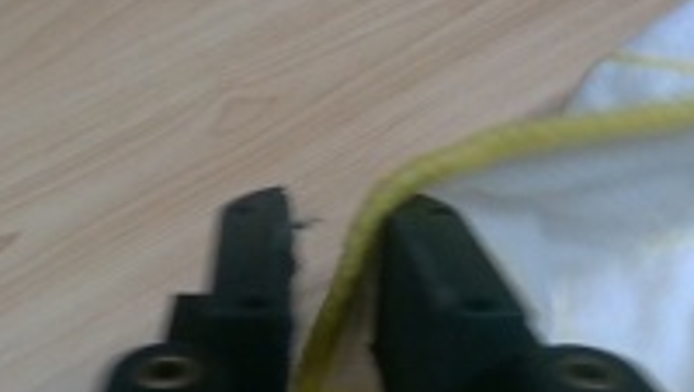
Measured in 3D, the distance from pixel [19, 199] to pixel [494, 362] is 17.2 centimeters.
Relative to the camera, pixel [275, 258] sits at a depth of 9.0 centimeters.
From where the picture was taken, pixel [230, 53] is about 23.6 centimeters away.
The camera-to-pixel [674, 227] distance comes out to 17.6 centimeters.
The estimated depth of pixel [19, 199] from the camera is 20.9 centimeters.
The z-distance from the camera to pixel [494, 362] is 7.7 centimeters.
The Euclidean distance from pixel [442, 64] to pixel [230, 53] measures 6.5 centimeters.
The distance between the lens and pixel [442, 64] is 23.0 centimeters.
